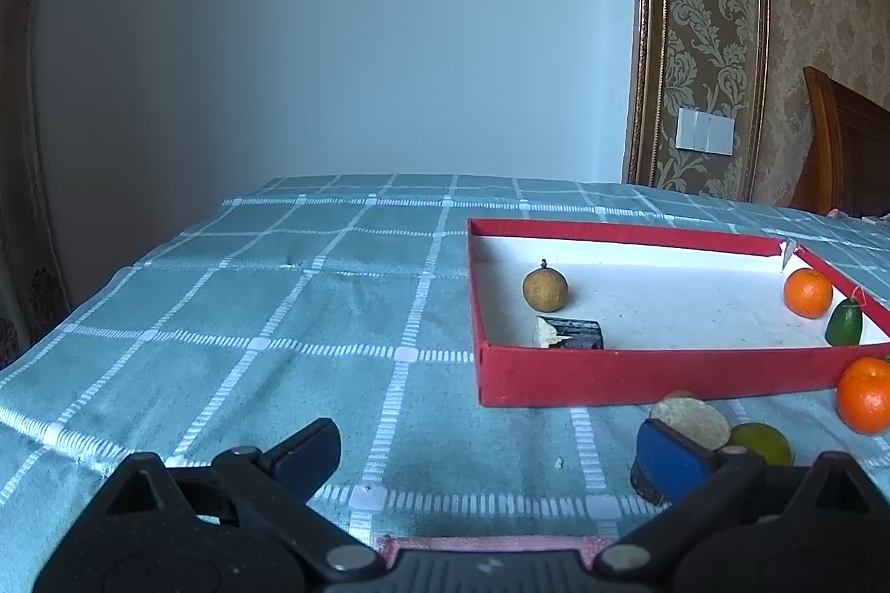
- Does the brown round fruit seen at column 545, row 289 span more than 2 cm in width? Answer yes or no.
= yes
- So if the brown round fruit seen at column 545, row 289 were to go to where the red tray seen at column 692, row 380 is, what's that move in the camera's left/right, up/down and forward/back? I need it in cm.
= 6.5 to the right; 4.8 down; 7.5 back
